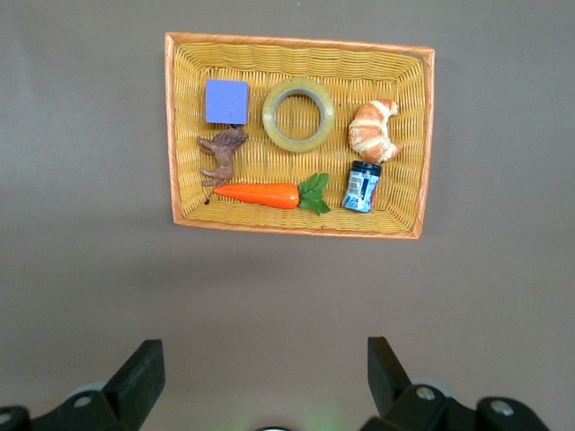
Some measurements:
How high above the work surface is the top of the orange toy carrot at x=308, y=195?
3.6 centimeters
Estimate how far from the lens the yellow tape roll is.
52.6 centimeters
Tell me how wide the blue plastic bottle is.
4.3 centimeters
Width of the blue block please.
6.0 centimeters
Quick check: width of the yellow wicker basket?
39.5 centimeters
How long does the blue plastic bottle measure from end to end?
7.8 centimeters
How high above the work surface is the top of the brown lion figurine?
3.2 centimeters
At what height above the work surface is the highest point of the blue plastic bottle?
5.0 centimeters
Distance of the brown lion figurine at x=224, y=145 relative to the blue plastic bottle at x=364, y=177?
22.8 centimeters
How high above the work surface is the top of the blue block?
7.0 centimeters
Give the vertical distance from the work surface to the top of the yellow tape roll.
4.8 centimeters
